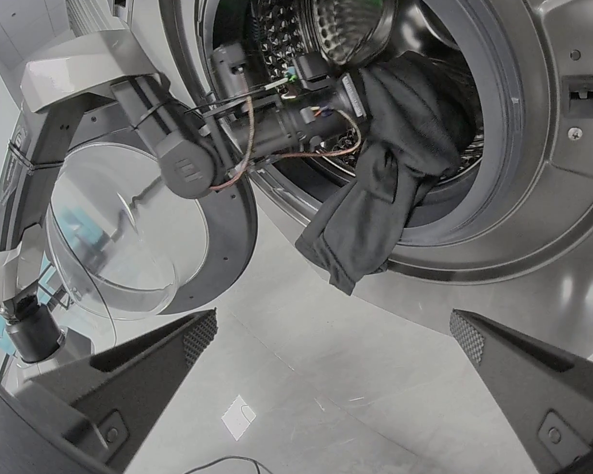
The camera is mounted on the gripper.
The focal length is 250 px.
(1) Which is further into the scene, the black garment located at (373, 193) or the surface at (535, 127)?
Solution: The black garment located at (373, 193)
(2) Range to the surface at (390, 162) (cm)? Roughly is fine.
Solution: 23 cm
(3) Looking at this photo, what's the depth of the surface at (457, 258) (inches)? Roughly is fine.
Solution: 9 in
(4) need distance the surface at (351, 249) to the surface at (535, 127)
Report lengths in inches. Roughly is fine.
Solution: 8 in
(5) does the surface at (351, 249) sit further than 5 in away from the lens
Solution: Yes
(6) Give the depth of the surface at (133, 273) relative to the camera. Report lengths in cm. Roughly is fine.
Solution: 43 cm
